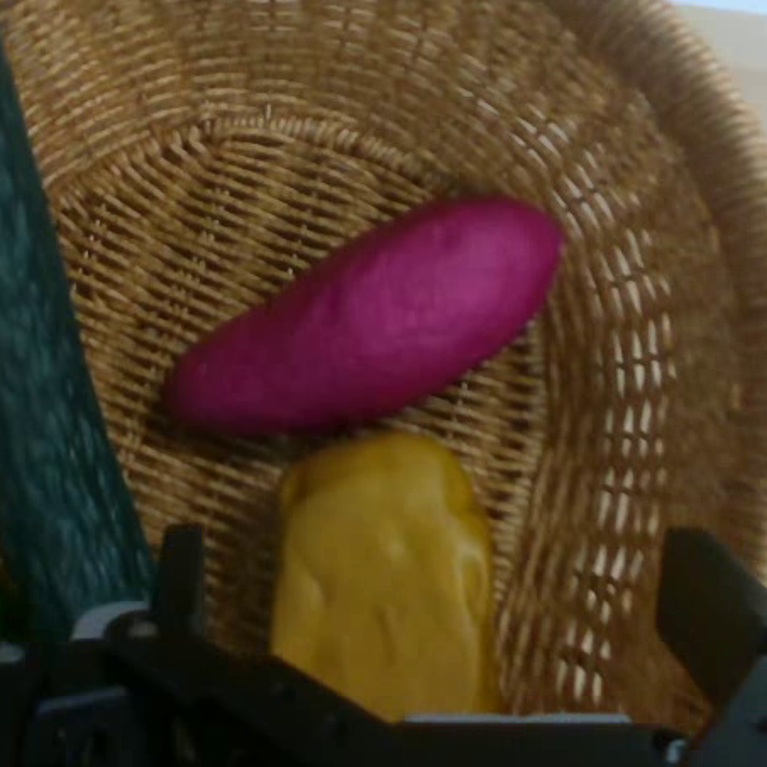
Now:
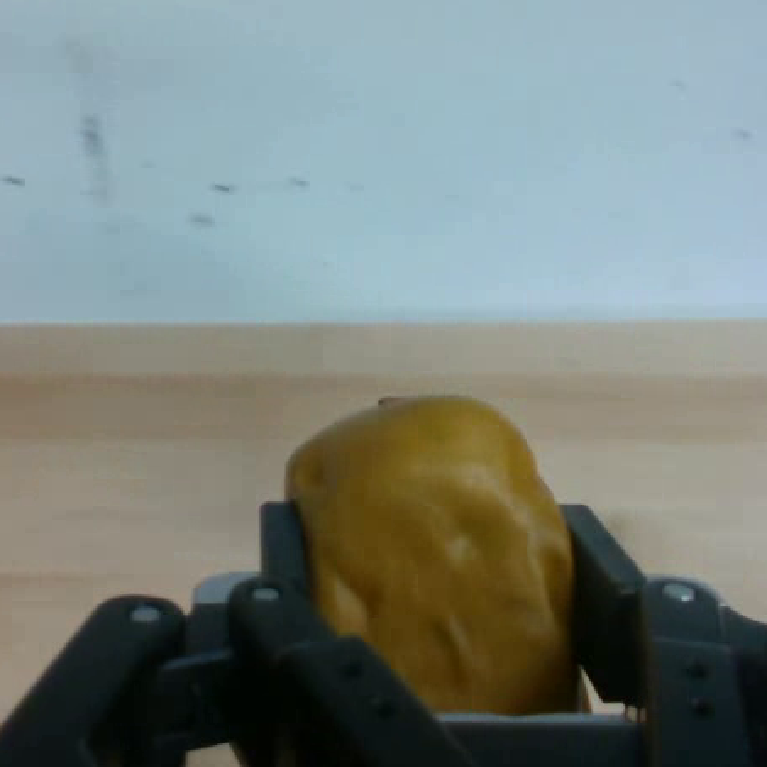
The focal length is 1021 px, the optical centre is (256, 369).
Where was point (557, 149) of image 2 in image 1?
out of view
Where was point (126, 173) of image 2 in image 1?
out of view
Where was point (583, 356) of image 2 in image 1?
out of view
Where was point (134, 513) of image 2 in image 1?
out of view
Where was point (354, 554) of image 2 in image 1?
moved
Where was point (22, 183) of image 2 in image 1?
out of view
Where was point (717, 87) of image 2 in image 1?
out of view
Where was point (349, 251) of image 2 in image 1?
out of view
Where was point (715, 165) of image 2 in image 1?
out of view
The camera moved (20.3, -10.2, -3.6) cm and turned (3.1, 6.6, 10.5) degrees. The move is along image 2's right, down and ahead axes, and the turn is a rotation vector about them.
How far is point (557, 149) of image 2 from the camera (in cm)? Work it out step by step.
Same point in image 1: out of view, so can't triangulate
Depth ~ 40.4 cm
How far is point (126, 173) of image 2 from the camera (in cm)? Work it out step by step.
Same point in image 1: out of view, so can't triangulate
Depth ~ 41.1 cm
